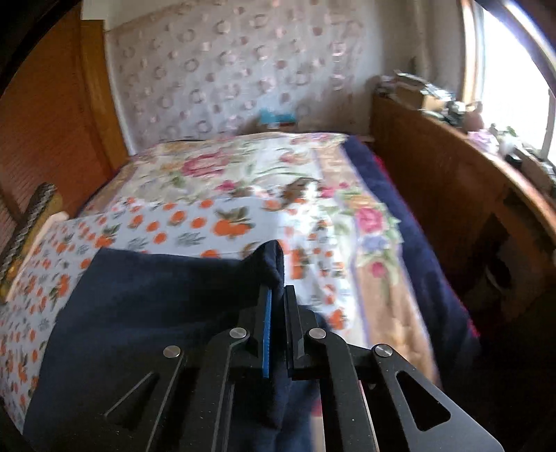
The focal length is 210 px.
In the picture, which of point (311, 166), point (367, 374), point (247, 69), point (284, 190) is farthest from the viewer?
point (247, 69)

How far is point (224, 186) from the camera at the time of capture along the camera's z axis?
0.782m

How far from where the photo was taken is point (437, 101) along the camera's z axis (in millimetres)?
918

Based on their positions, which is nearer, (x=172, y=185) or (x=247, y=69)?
(x=172, y=185)

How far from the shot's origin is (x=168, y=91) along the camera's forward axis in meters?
1.442

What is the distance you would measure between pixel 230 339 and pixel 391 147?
178.0cm

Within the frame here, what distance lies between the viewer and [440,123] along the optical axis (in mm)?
868

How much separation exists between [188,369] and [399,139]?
171.6 centimetres

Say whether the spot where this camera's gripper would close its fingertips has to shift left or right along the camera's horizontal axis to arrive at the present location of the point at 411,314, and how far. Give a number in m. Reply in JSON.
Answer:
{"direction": "right", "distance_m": 0.287}

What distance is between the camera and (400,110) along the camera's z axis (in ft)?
3.870

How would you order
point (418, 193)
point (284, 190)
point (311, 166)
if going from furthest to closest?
point (418, 193)
point (311, 166)
point (284, 190)

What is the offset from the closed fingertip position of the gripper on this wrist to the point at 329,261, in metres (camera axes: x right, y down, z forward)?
(0.117, 0.019, 0.350)

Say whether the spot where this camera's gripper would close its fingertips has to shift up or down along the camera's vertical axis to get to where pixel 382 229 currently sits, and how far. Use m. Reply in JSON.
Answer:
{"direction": "up", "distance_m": 0.057}

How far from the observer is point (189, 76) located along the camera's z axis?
1373mm

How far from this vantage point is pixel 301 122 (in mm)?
1725

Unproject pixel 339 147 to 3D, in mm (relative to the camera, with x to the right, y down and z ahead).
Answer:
(324, -461, 1021)

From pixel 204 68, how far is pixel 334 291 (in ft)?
6.325

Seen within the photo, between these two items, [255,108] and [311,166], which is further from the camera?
[255,108]

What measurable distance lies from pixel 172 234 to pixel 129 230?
0.085 metres

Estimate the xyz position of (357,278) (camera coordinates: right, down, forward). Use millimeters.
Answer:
(182, 95, 461)

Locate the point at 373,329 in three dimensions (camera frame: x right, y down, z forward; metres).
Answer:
(0.192, 0.183, 0.371)

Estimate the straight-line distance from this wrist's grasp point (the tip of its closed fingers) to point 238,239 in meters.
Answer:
0.115

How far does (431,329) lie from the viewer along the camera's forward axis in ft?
1.137

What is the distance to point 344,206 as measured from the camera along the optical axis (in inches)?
25.83

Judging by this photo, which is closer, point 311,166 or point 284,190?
point 284,190

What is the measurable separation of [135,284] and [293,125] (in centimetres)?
168.5

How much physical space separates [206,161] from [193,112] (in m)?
1.091
